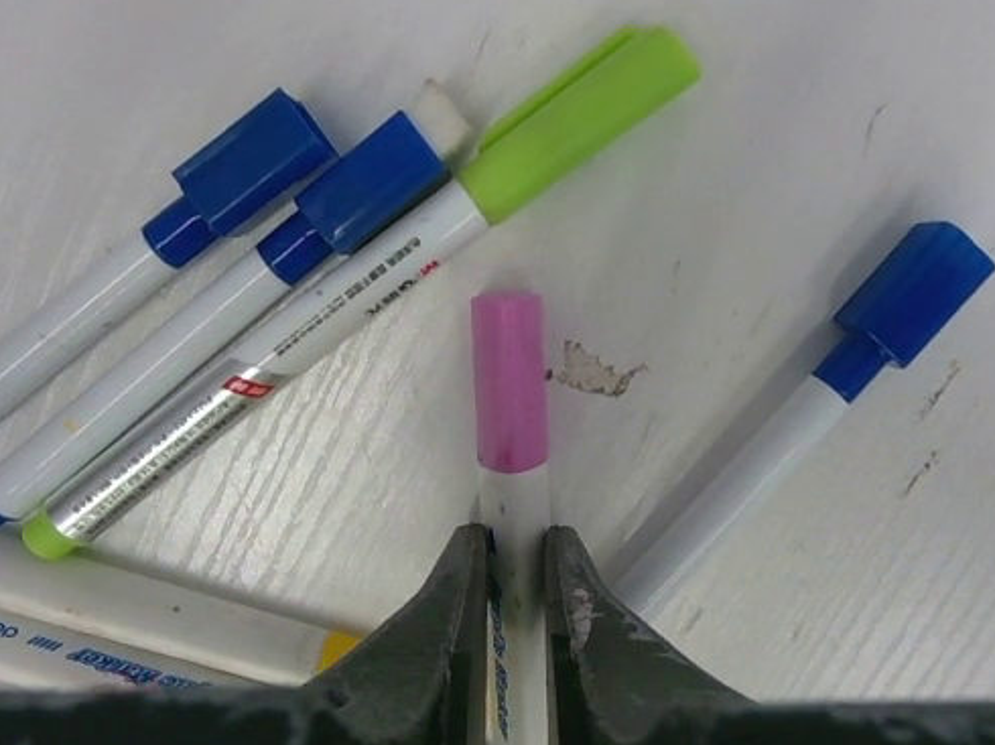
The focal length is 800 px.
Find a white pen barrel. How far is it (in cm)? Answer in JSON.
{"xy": [100, 299], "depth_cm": 13.3}
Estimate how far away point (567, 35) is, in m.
0.131
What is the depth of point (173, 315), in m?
0.133
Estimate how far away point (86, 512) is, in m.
0.138
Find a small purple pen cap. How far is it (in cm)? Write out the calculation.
Pixel: (506, 319)
Opposite edges: (505, 292), (514, 470)
Size in pixels = √((514 - 505)² + (470 - 292)²) = 178 px
True size ≈ 3.0 cm
Depth = focal length · true size / size in pixels = 800 · 3.0 / 178 = 13.5 cm
